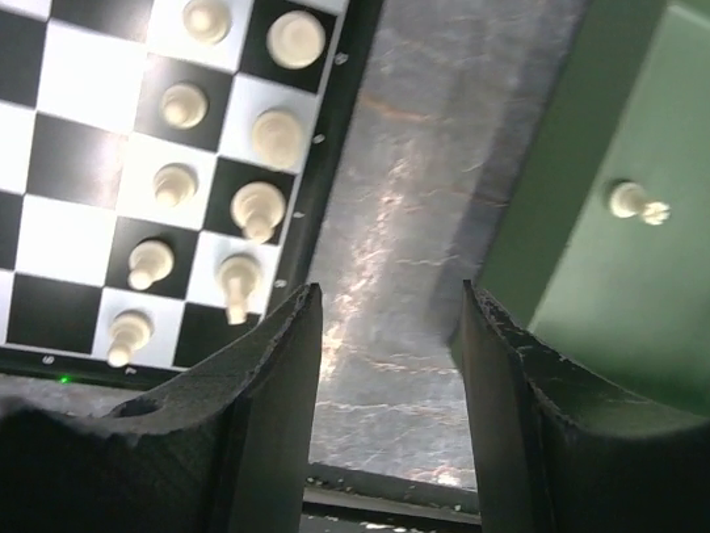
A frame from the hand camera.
To reach the board @ (15, 47), the small pawn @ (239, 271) would have to move horizontally in the image, toward the left.
Toward the board @ (15, 47), the small pawn must move in the image in this vertical direction: up.
